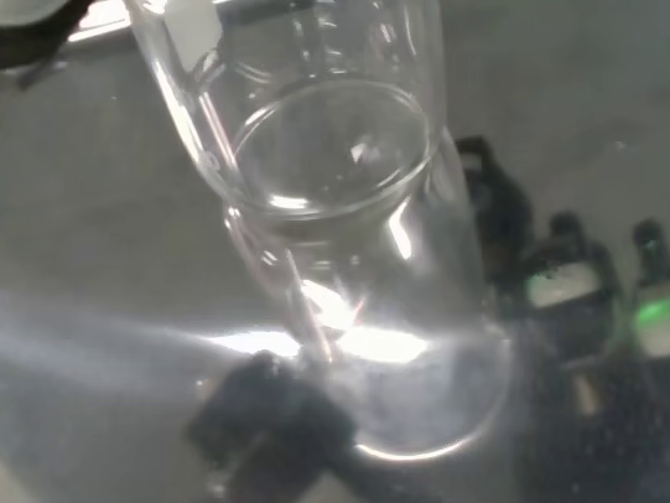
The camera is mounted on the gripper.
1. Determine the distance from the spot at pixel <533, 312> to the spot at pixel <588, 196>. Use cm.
About 2.6 cm
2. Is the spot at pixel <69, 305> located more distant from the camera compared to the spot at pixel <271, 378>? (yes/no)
Yes
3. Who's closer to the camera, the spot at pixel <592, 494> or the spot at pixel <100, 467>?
The spot at pixel <592, 494>
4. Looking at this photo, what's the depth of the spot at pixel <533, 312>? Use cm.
About 11.7 cm
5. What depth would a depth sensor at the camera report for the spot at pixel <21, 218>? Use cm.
About 16.7 cm
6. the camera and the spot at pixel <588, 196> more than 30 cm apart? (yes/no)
No
